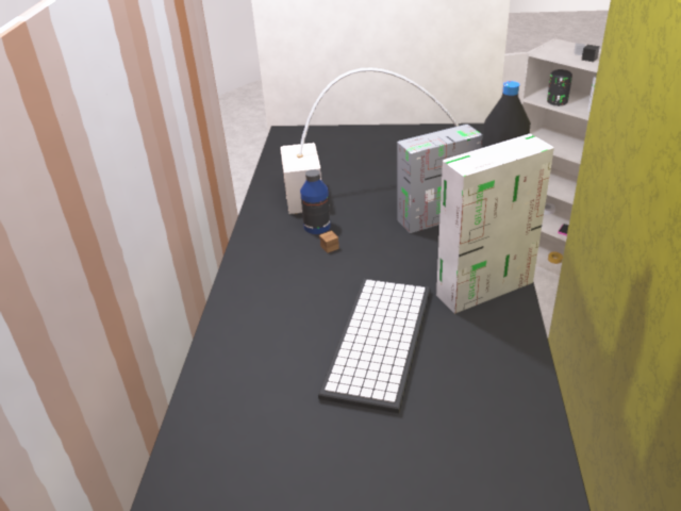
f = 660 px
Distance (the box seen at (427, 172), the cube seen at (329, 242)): 0.8 ft
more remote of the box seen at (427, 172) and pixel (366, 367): the box seen at (427, 172)
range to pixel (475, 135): 4.4 ft
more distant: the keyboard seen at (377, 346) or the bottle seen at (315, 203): the bottle
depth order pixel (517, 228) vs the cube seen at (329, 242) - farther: the cube seen at (329, 242)
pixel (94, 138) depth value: 3.7 ft
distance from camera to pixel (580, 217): 6.2 ft
